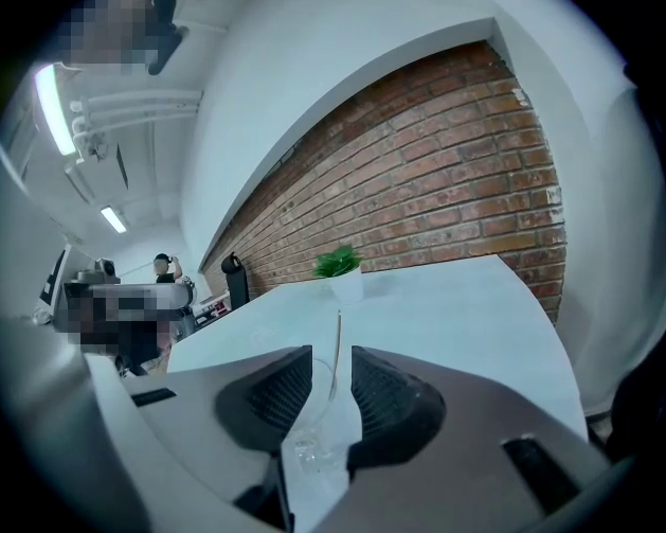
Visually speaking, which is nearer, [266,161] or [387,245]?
[387,245]

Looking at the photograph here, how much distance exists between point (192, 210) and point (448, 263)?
2851 mm

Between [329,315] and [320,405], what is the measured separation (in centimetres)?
26.4

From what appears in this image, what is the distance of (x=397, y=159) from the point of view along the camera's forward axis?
0.457 meters

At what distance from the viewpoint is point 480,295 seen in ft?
0.853

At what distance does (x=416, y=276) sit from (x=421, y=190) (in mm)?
279

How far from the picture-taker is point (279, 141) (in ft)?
1.806

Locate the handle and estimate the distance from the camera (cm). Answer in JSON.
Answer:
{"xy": [338, 344], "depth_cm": 30.9}

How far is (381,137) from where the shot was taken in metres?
0.453

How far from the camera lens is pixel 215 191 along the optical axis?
106.6 centimetres

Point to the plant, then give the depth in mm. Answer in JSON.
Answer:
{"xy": [338, 261], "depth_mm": 443}

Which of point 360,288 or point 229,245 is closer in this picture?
point 360,288

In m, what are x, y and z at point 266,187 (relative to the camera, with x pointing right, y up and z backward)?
(-0.408, 0.487, -0.885)

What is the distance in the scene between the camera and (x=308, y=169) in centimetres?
67.1

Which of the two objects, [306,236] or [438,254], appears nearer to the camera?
[438,254]

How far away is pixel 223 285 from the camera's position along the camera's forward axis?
89.18 inches

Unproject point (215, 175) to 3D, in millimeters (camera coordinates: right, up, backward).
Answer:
(-910, 710, -985)

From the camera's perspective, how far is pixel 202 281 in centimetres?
325.5

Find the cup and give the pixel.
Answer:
(311, 419)

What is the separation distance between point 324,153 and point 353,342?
2.301ft
